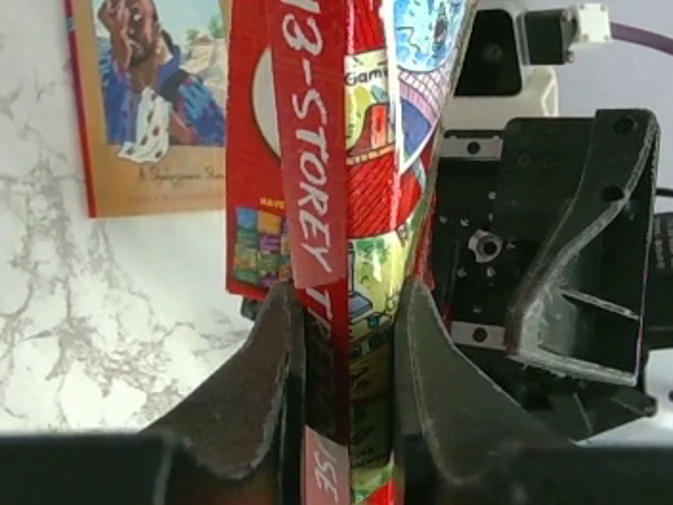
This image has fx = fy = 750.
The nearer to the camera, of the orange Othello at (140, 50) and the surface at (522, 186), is the surface at (522, 186).
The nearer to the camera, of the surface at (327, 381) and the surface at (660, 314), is the surface at (327, 381).
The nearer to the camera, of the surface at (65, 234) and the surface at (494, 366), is the surface at (494, 366).
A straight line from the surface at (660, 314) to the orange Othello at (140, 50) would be 29.4 cm long.
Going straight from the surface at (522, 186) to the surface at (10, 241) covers 21.9 cm.
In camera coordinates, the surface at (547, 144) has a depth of 29.3 cm.
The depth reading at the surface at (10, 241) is 32.9 cm.
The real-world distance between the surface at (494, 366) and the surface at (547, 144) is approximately 9.0 cm.
